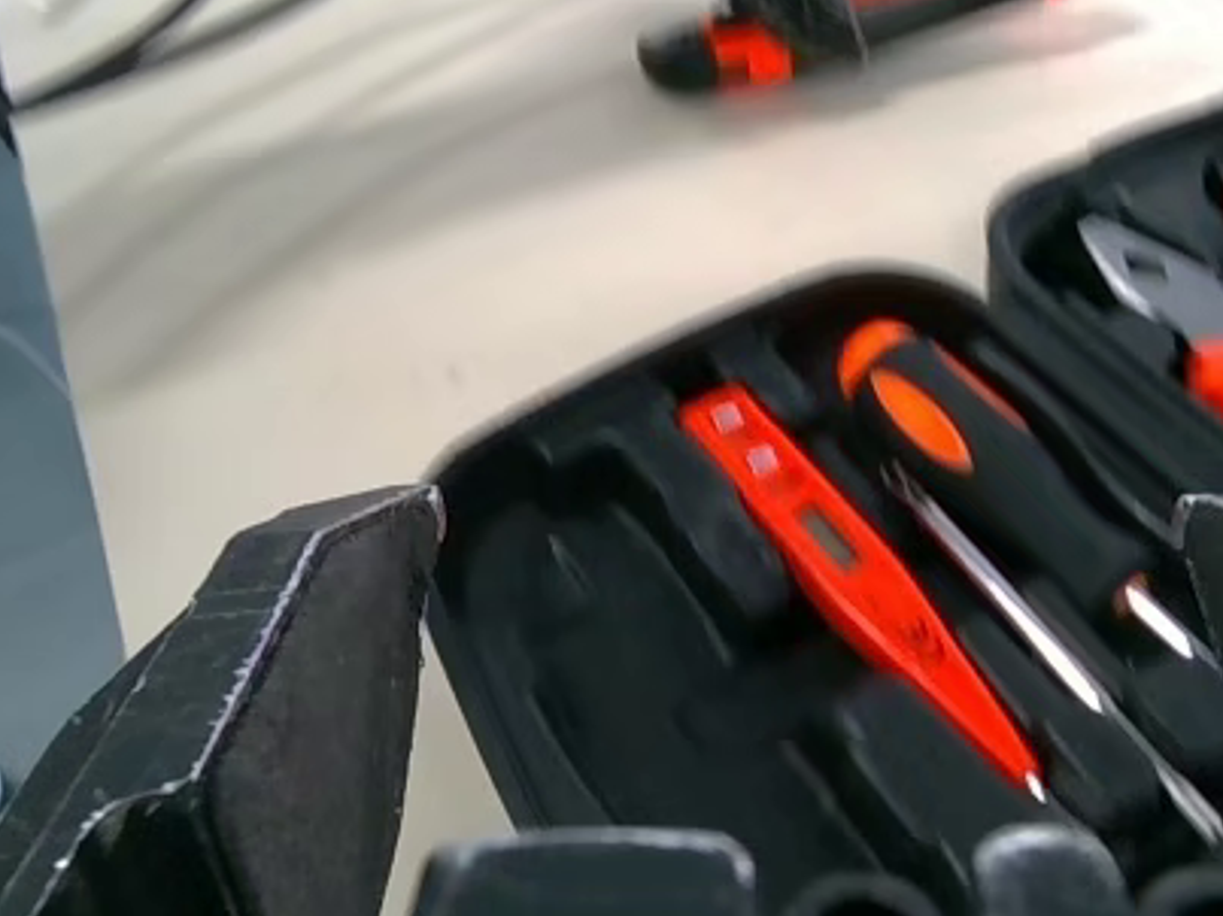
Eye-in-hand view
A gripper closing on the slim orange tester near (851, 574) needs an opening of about 18 mm.
